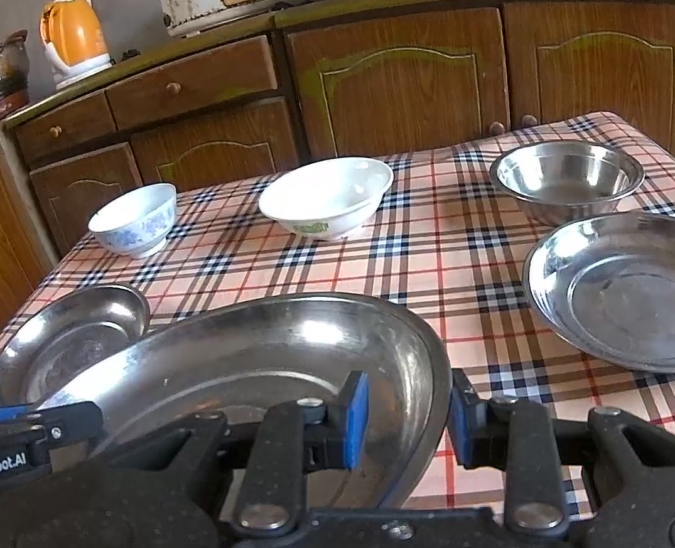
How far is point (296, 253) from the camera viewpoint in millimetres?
514

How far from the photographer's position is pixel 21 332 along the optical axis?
1.499 ft

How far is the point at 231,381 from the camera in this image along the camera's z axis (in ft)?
0.68

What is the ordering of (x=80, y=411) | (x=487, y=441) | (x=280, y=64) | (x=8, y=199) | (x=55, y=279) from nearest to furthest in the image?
(x=487, y=441)
(x=80, y=411)
(x=55, y=279)
(x=280, y=64)
(x=8, y=199)

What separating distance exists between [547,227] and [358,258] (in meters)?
0.20

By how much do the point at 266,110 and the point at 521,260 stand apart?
599 millimetres

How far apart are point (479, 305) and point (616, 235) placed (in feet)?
0.50

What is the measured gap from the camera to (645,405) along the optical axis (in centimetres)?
24.7

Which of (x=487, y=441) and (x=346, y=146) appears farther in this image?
(x=346, y=146)

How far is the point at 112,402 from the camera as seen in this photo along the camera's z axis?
19.9 cm

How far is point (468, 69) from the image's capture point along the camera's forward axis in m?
0.72

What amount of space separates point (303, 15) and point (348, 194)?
1.276 ft

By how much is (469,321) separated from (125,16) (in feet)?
4.72

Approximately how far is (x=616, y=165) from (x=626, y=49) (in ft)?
1.22

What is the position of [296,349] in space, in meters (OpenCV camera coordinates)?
(-0.018, 0.034, 0.206)

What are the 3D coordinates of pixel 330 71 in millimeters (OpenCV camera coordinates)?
(-19, -354, 769)

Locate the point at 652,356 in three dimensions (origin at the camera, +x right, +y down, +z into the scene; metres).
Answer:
(0.221, 0.060, 0.274)

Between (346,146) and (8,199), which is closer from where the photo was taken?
(346,146)

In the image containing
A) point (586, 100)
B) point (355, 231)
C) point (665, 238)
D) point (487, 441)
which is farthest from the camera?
point (586, 100)

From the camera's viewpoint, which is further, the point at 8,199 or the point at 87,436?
the point at 8,199

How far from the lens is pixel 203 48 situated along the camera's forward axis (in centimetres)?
77.4

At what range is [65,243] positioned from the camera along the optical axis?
3.653 ft

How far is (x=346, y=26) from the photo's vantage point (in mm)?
719
